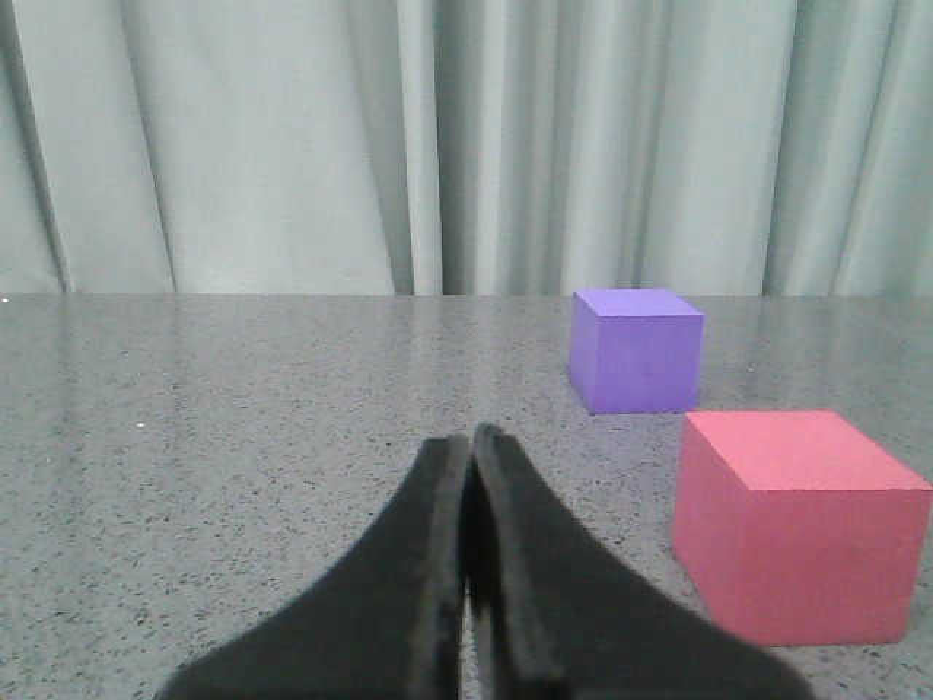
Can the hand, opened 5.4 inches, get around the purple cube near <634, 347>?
Yep

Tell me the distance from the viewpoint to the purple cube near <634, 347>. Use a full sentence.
The depth of the purple cube near <634, 347> is 40.6 centimeters.

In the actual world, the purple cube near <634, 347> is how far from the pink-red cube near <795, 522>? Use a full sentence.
The distance separating the purple cube near <634, 347> and the pink-red cube near <795, 522> is roughly 18.6 centimeters.

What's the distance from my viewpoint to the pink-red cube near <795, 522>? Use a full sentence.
The pink-red cube near <795, 522> sits 22.6 centimeters from the camera.

